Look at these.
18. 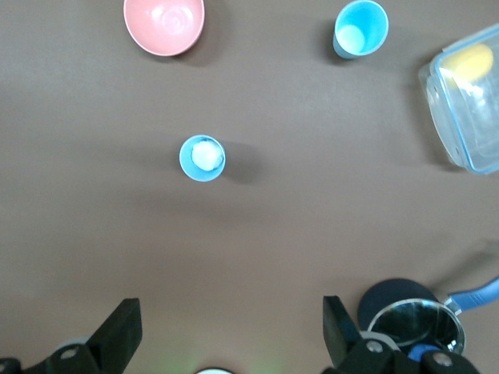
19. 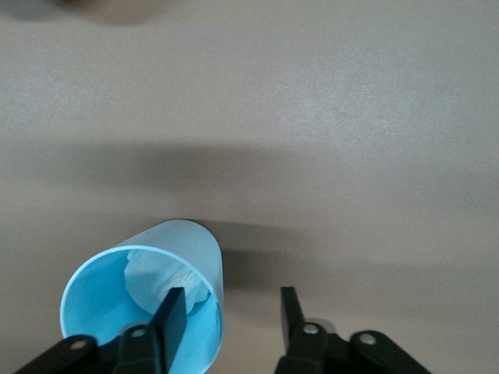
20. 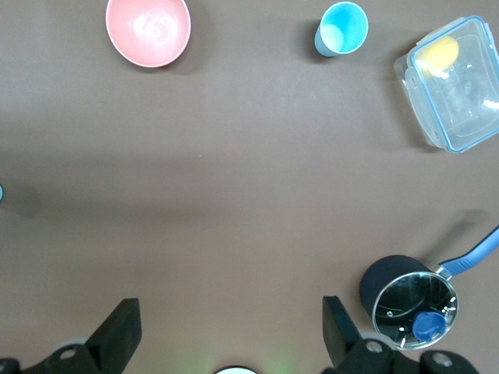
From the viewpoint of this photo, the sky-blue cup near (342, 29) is 54.4 cm away.
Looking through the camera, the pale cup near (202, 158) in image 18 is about 57.4 cm away.
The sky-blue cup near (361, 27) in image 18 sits 51.3 cm from the camera.
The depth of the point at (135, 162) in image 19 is 21.0 cm.
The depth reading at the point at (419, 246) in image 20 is 65.5 cm.
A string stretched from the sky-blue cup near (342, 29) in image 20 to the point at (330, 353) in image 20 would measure 55.6 cm.
